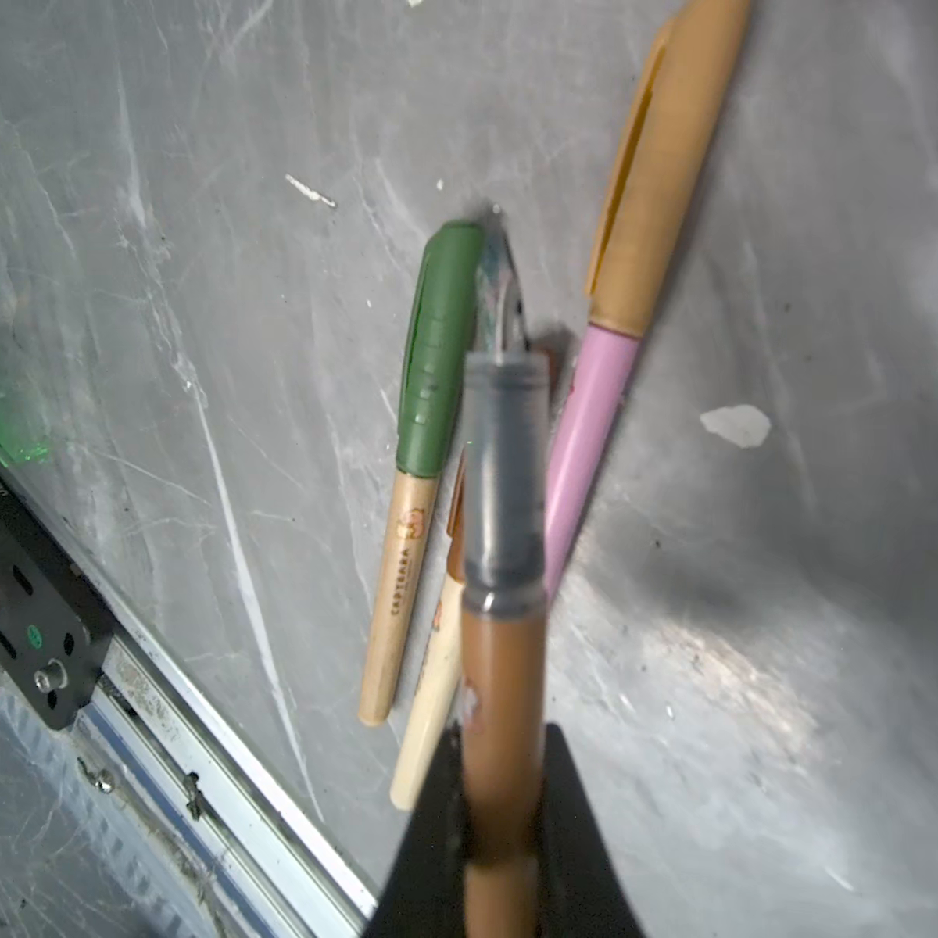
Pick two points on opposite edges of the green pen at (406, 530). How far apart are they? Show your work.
True span ≈ 13.7 cm
Edge pixels: (373, 725), (459, 221)
Apparent span = √((459 - 373)² + (725 - 221)²) = 511 px
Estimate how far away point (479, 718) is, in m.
0.08
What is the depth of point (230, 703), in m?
0.20
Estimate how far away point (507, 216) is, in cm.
12.5
